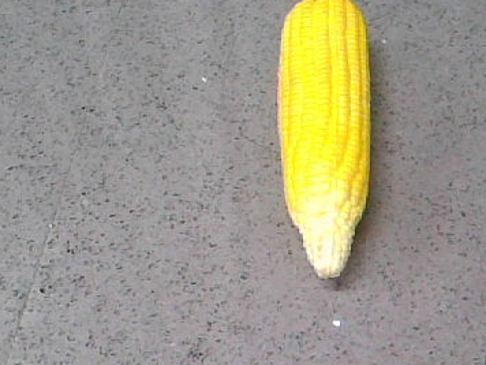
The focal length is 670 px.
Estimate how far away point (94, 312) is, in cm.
32.1
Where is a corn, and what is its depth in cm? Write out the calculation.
Location: (324, 103)
Opposite edges: (280, 136), (369, 136)
Apparent size = 369 - 280 = 89 px
Physical size: about 4.6 cm
Depth = focal length * physical size / apparent size = 670 * 4.6 / 89 = 34.6 cm
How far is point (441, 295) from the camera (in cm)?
33.0
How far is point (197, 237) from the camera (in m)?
0.348
